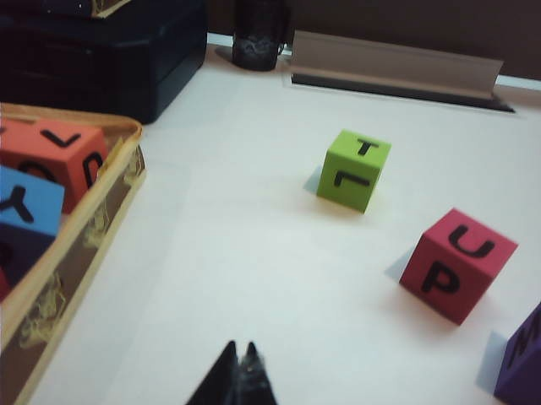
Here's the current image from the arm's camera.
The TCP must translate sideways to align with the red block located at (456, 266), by 5 inches right.
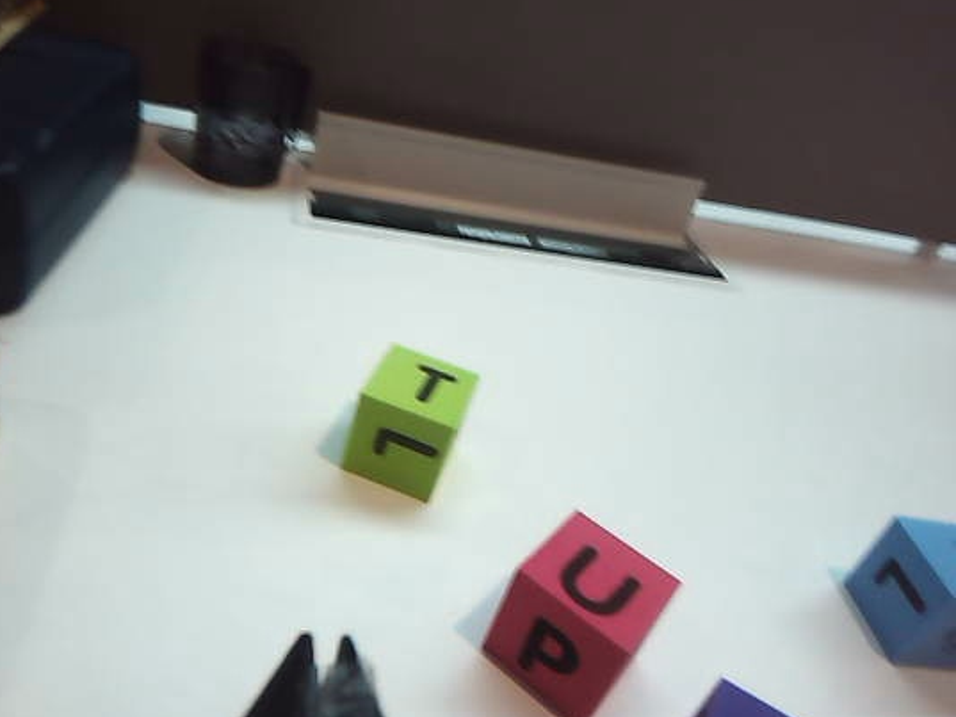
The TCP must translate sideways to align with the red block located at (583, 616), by 3 inches right.
